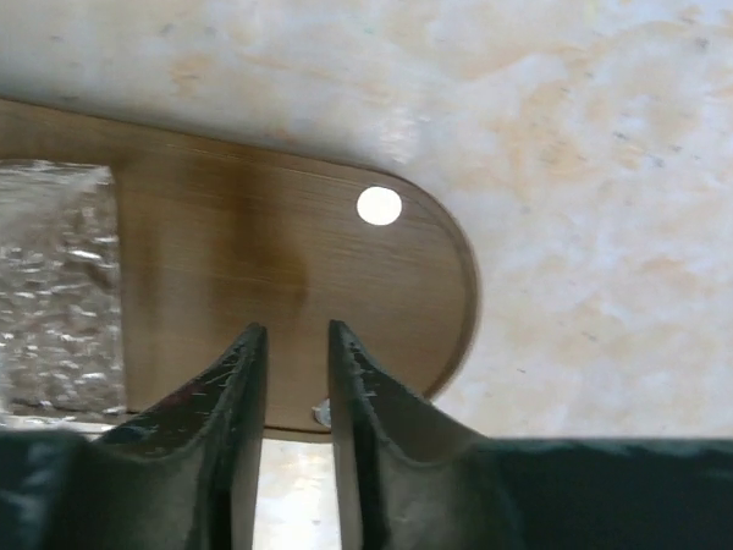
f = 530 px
- In the approach direction, what's the distance between the fingertips and the flat dark brown wooden tray at (x=282, y=246)? Measure in mm. Reply in plain English.
- Roughly 32 millimeters ahead of the tips.
- In which direction and by how much should the end effector translate sideways to align with the flat dark brown wooden tray at (x=282, y=246)? Measure in mm. Reply in plain English.
- Estimate: 5 millimeters to the left.
